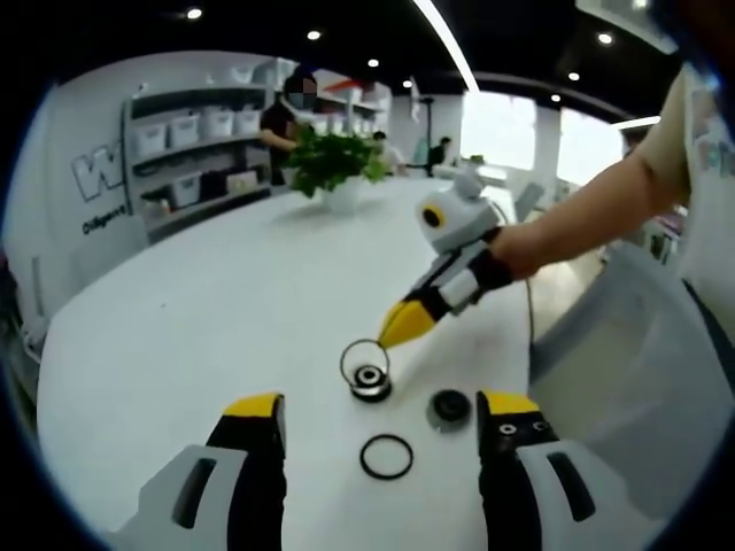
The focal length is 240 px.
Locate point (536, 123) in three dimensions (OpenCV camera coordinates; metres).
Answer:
(3.312, -3.249, 3.408)

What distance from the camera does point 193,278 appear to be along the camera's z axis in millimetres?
438

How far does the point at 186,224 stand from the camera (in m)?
1.856

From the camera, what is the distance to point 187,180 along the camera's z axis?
1.520 metres

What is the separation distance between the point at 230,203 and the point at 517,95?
5.537 metres

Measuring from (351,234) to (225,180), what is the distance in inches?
78.70

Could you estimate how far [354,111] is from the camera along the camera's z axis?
3.208m

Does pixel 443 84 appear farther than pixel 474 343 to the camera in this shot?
Yes

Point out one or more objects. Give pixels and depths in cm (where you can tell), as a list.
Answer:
- potted plant (334, 161): 68.8 cm
- thin black rubber ring (364, 357)
- loose rubber ring (387, 458)

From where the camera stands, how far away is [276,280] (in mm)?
426

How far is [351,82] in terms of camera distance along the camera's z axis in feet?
9.777

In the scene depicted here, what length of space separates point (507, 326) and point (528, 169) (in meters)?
5.238

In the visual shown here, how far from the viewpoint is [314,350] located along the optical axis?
281 millimetres

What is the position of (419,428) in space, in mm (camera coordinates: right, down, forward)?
(41, 136, 194)

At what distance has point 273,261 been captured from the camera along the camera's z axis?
1.632ft

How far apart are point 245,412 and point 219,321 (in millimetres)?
301

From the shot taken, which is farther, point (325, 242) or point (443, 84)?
point (443, 84)

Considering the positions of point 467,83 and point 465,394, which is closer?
point 465,394
